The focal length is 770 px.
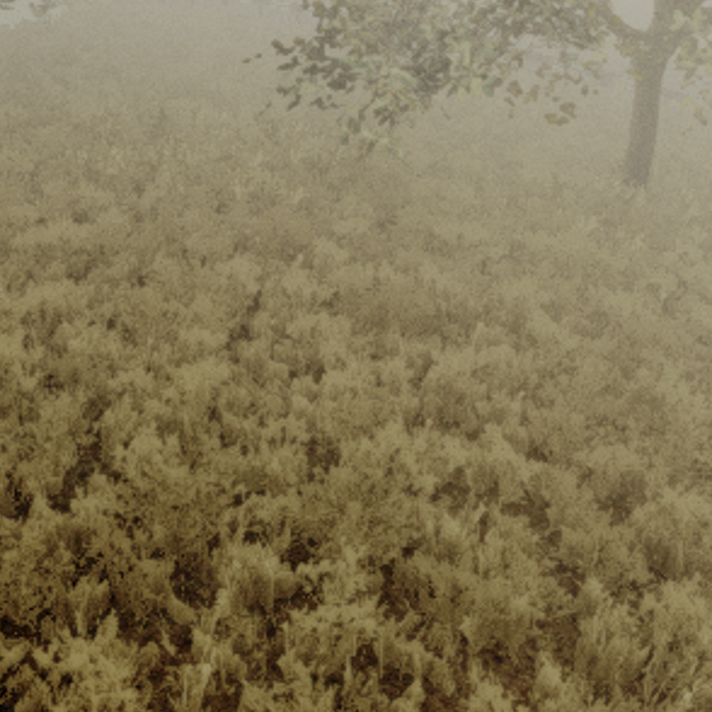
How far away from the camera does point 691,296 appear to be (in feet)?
32.7

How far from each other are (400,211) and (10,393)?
6423 mm

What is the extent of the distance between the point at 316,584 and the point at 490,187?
8.46 m

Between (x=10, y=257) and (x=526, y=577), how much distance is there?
20.1 ft

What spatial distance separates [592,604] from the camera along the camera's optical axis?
5581 millimetres

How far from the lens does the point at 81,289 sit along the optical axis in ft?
25.7

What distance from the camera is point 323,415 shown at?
6711mm

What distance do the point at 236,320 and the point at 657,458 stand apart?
3.73 m

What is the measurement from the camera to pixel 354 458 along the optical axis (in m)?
6.22

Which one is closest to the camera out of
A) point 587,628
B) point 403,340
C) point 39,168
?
point 587,628

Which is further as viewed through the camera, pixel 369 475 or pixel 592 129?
pixel 592 129

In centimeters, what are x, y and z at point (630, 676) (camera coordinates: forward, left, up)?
(532, -155, -180)

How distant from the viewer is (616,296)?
923 cm

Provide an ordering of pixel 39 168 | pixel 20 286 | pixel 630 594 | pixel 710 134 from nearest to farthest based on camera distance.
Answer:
pixel 630 594
pixel 20 286
pixel 39 168
pixel 710 134

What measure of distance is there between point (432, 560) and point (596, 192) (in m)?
9.62

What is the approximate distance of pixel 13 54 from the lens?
1867cm

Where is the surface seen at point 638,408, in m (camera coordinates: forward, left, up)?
(7.89, -2.55, -0.39)

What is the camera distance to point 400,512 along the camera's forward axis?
18.7 ft

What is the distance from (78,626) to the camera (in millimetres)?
4583

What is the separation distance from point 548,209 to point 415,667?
859 cm

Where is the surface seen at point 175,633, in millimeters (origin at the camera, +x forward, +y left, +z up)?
(4977, 1122, -1625)

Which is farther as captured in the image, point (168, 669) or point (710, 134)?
point (710, 134)

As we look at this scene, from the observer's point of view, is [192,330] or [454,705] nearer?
[454,705]
